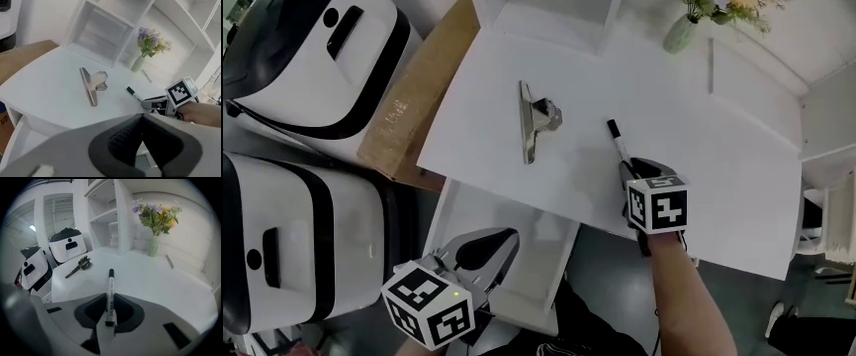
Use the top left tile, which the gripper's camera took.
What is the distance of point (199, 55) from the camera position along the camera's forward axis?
573 mm

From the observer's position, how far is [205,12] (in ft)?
0.94

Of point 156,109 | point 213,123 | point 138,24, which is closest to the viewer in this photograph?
point 213,123

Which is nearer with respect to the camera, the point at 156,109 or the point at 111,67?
the point at 156,109

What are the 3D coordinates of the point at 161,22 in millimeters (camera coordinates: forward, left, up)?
(533, -366, 510)

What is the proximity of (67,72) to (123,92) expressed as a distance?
0.714ft

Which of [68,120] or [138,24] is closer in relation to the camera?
[68,120]

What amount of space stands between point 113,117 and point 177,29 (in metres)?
0.84

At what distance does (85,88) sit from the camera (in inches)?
11.97

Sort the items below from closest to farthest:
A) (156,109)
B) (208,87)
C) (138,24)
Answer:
(156,109) → (138,24) → (208,87)

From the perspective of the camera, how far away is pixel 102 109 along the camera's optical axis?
0.883 feet

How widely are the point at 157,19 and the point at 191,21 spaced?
262 mm

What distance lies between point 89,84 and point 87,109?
9.0cm

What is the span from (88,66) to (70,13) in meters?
0.46

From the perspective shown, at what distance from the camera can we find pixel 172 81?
86.1 cm

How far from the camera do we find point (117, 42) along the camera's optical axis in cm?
65.1

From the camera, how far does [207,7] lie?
26.3 cm

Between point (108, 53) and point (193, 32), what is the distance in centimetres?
68.9

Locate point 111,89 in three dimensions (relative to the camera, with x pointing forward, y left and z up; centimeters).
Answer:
(36.0, -0.2, -0.5)

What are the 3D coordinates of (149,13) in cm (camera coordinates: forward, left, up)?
(50.0, -24.9, 54.4)

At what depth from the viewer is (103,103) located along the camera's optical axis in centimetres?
28.9

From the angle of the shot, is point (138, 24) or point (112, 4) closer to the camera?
point (138, 24)

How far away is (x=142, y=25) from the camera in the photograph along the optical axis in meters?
0.56
